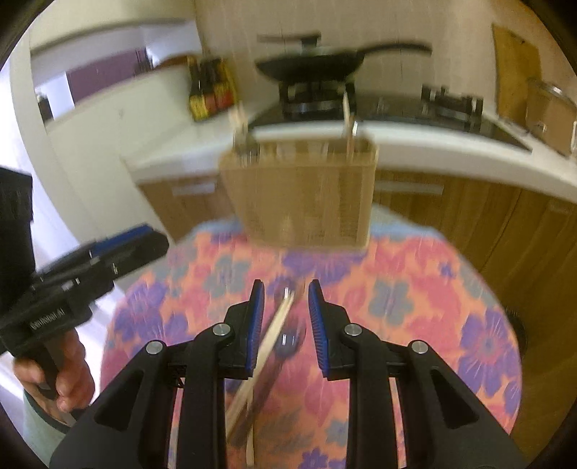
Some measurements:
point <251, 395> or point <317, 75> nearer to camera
point <251, 395>
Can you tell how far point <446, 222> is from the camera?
roughly 0.400 metres
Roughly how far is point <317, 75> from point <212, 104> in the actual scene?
roughly 0.442 metres
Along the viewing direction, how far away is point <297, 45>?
roughly 0.641 metres
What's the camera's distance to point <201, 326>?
roughly 0.261 metres
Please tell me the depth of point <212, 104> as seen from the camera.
roughly 0.690 metres
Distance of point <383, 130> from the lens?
roughly 0.343 metres
